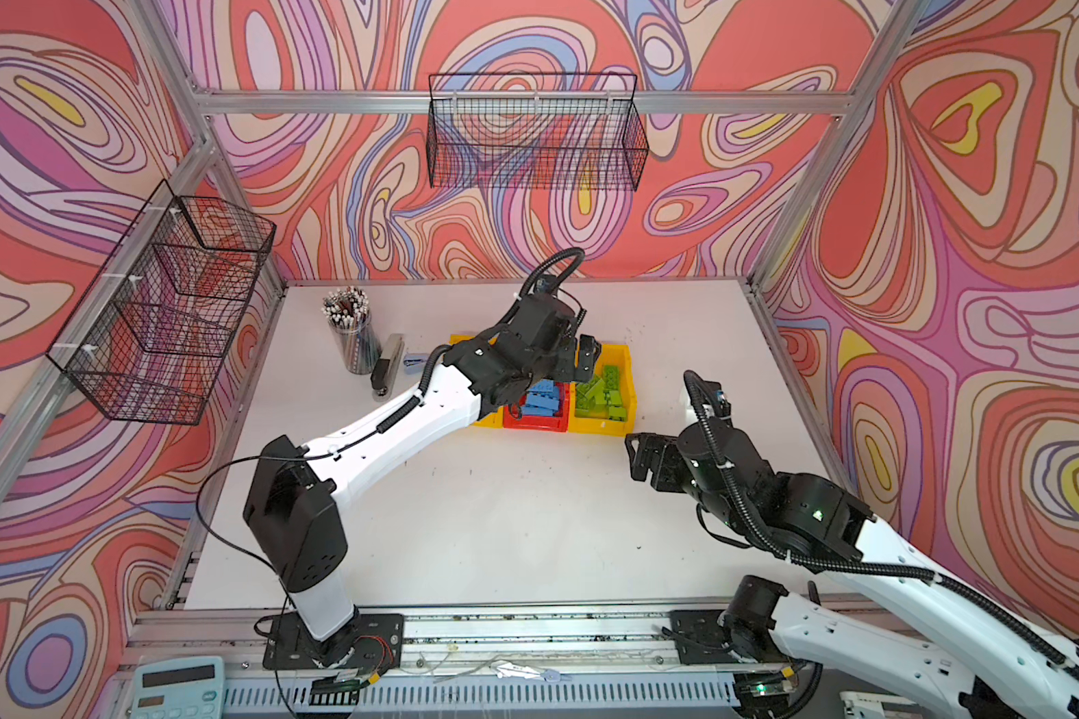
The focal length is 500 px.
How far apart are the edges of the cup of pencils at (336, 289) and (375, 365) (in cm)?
17.6
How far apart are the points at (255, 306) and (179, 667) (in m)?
0.728
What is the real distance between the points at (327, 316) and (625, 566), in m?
0.678
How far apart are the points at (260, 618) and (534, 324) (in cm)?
59.2
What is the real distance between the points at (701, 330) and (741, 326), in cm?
10.8
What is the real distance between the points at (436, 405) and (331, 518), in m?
0.142
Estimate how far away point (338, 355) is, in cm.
104.0
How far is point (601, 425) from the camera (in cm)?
94.4
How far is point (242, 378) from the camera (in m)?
1.114
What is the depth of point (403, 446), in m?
0.496
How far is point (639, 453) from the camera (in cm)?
64.9
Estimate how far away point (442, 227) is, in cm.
117.0
